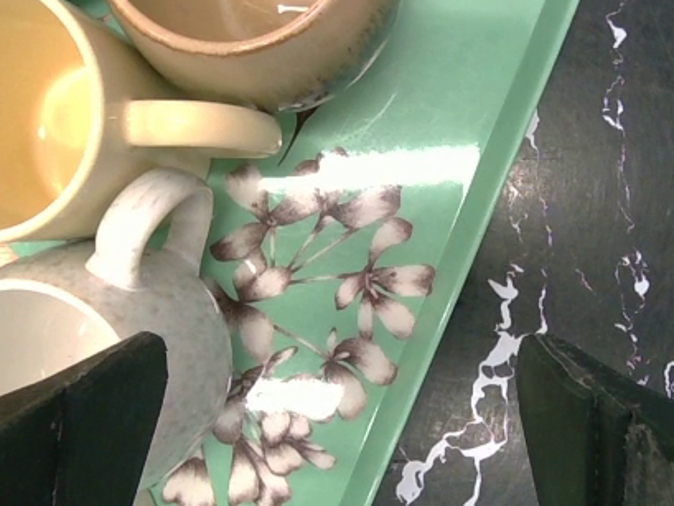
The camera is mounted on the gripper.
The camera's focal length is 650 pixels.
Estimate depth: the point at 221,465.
0.292 m
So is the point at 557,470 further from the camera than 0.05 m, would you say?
Yes
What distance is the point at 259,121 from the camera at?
0.218 m
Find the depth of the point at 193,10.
0.249 m
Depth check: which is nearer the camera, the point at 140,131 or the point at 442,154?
The point at 140,131
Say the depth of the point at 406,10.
0.269 m
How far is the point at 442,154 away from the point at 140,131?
0.125 m
